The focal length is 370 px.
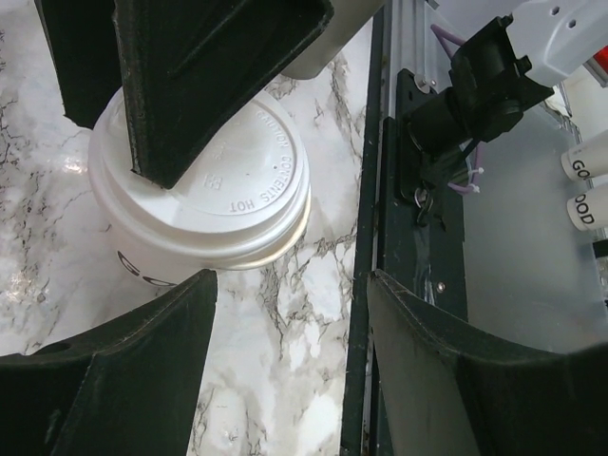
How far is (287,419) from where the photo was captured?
257 mm

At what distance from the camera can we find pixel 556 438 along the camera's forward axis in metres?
0.044

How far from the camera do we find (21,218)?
207 mm

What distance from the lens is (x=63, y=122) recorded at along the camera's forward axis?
0.235 m

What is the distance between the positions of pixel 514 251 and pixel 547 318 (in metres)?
0.101

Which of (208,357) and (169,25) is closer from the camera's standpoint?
(169,25)

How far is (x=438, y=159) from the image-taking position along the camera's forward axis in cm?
43.8

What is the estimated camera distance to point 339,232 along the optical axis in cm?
33.9

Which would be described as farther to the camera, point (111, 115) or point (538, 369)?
point (111, 115)

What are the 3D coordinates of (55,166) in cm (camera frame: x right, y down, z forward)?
(-15.3, -4.0, 22.5)

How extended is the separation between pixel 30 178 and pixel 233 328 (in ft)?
0.503

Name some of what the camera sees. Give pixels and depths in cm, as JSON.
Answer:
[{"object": "cup", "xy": [248, 190], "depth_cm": 14.5}]

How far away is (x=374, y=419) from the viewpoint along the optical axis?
30.0cm

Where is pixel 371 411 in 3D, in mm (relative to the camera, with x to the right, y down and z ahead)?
(54, 147, 304)

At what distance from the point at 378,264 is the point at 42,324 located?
0.892 feet

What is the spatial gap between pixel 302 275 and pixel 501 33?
27.2 centimetres

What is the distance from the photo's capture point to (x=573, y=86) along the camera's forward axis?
3.069ft

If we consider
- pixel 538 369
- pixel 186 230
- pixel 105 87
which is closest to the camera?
pixel 538 369
